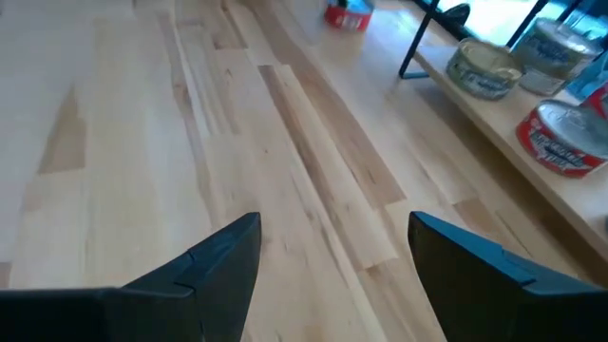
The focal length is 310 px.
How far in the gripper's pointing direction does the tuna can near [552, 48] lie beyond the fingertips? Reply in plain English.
Looking down the gripper's axis, the fingertips are behind the tuna can near [552, 48] by 0.302 meters.
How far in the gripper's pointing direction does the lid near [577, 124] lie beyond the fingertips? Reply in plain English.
Looking down the gripper's axis, the fingertips are behind the lid near [577, 124] by 0.215 meters.
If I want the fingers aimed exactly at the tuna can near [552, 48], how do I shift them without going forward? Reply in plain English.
You point straight at the tuna can near [552, 48] after moving 0.280 meters right and 0.065 meters up.
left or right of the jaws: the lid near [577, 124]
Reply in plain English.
The lid near [577, 124] lies to the gripper's right.
